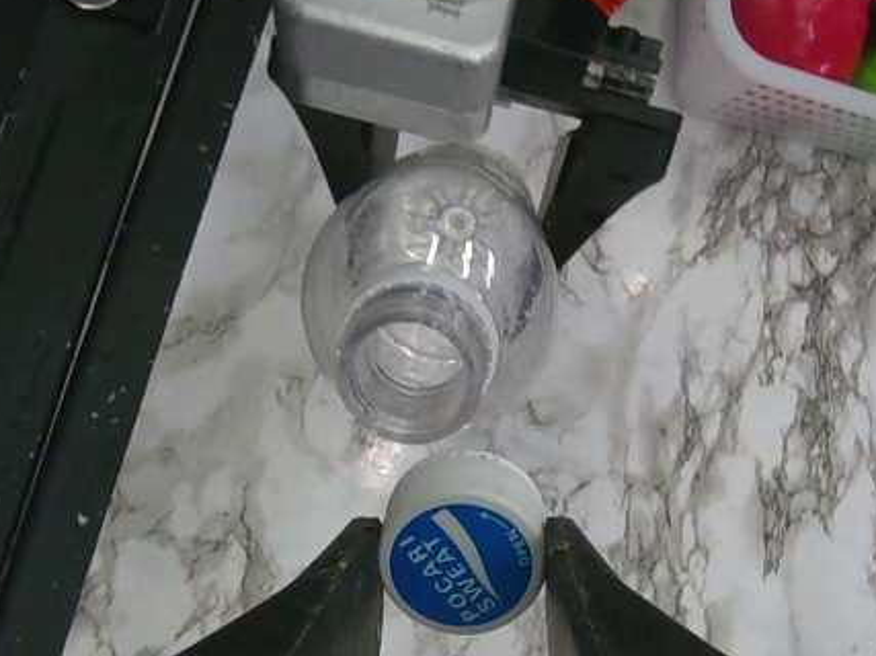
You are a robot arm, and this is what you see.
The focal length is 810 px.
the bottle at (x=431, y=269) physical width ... 5.7 cm
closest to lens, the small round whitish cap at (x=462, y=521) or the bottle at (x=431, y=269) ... the small round whitish cap
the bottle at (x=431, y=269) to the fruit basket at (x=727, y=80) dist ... 37.4 cm
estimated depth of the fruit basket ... 45.6 cm
